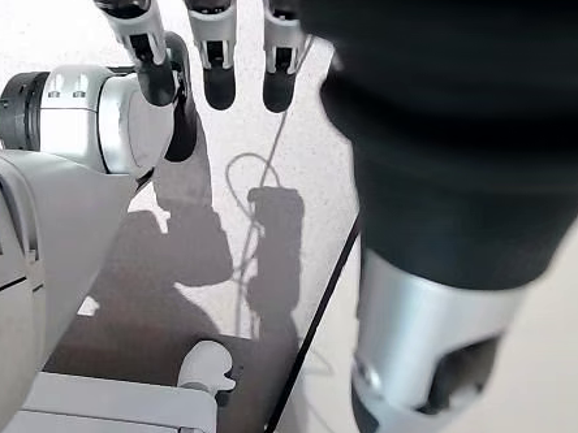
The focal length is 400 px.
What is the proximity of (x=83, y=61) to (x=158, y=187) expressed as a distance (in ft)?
0.75

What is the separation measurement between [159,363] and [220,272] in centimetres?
23.0

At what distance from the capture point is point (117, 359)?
75.7 cm

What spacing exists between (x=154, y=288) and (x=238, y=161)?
289 millimetres

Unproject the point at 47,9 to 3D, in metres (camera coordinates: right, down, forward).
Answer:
(-0.358, -0.307, 0.559)

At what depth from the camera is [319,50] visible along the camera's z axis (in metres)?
0.67

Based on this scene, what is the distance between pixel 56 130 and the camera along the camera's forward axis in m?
0.25

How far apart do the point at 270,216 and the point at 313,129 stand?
0.558 feet

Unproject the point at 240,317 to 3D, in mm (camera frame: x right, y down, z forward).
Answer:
(-98, 198, 774)

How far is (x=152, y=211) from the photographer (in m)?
0.69

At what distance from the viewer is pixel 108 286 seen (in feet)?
2.36

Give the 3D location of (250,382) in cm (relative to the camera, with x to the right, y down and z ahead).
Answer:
(-8.2, 34.1, 81.8)

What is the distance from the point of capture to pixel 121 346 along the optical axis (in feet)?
2.46

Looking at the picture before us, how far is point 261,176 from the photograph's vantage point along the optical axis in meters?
0.71

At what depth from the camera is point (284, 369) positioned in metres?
0.82

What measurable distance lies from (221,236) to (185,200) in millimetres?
93

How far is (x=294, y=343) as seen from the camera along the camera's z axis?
80.9cm

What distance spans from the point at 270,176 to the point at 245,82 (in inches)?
6.41
